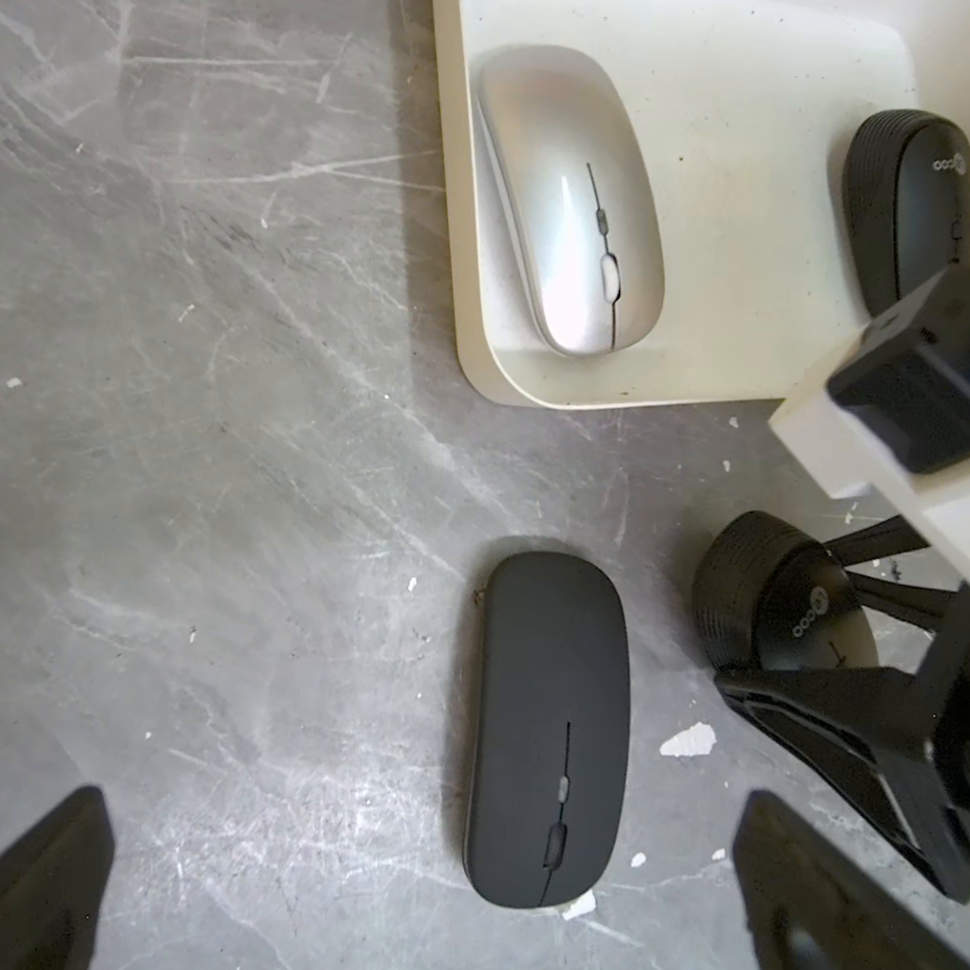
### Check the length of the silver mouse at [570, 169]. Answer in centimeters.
About 10.9 centimeters.

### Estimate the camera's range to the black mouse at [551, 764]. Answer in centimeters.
About 20.6 centimeters.

